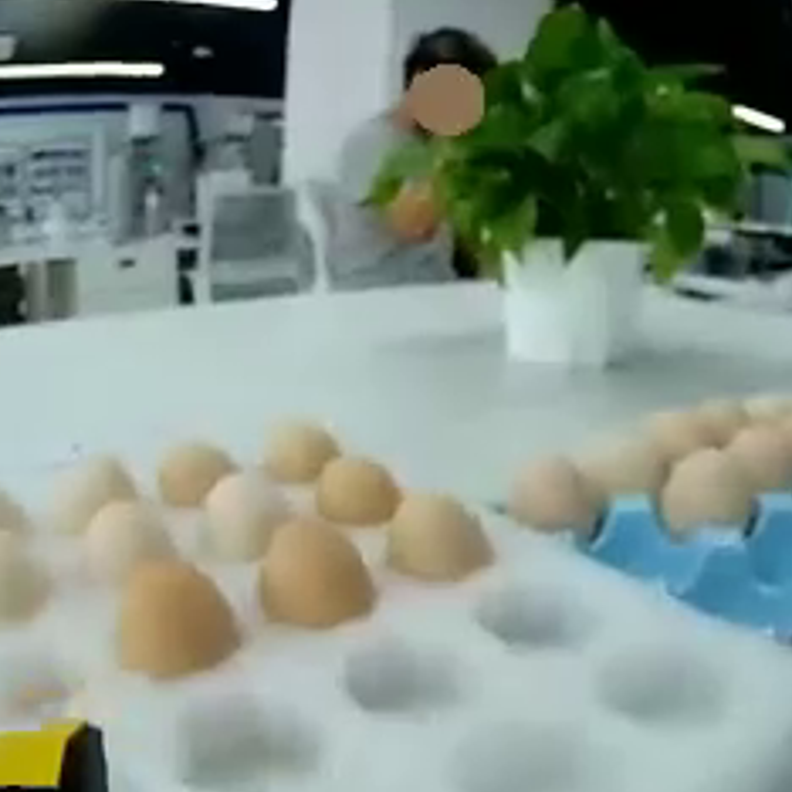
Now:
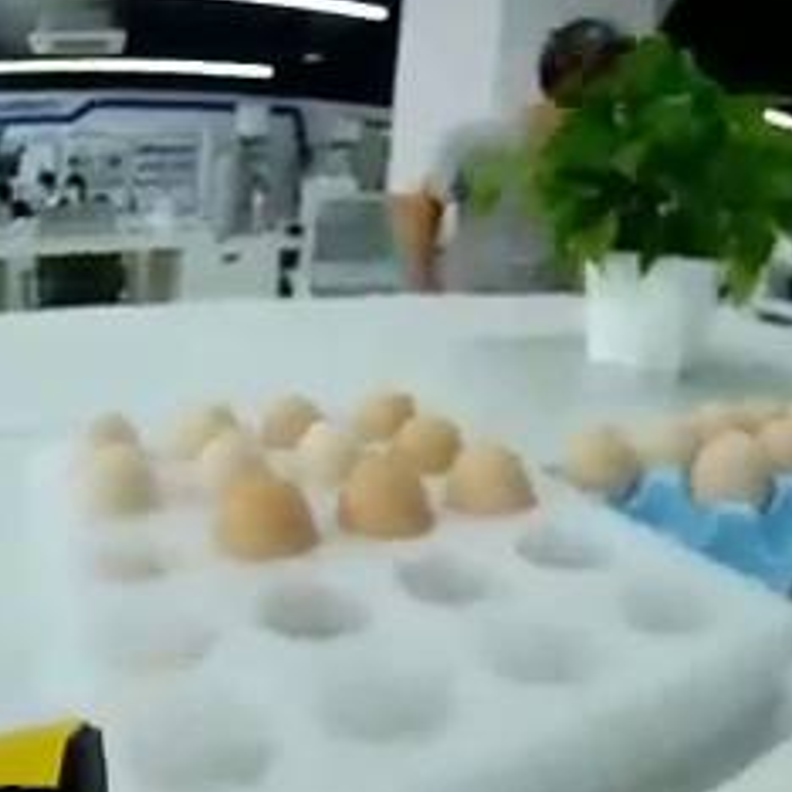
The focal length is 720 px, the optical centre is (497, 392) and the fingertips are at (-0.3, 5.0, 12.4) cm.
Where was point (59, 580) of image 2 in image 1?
out of view
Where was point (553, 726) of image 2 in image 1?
out of view
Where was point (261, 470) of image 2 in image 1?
[162, 548]
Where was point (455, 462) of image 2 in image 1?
[393, 514]
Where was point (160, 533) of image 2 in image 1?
[50, 641]
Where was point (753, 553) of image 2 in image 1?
[747, 590]
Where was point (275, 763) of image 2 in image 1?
out of view
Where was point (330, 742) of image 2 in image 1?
out of view
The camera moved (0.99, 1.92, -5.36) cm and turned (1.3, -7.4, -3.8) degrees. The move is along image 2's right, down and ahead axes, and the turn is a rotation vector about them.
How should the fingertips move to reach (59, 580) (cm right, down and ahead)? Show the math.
Same point in image 1: out of view, so can't triangulate
Estimated depth ≈ 21.0 cm
Right of the camera ≈ -15.2 cm
Down from the camera ≈ 6.5 cm
Offset = (right, down, depth) − fingertips = (-15.2, 6.5, 21.0) − (-0.3, 5.0, 12.4) = (-14.9, 1.5, 8.6) cm
Between the fingers? no
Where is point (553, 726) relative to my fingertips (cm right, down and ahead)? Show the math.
Same point in image 1: out of view, so can't triangulate
Estimated depth ≈ 17.9 cm
Right of the camera ≈ 1.5 cm
Down from the camera ≈ 9.0 cm
Offset = (right, down, depth) − fingertips = (1.5, 9.0, 17.9) − (-0.3, 5.0, 12.4) = (1.8, 4.0, 5.5) cm
Between the fingers? no
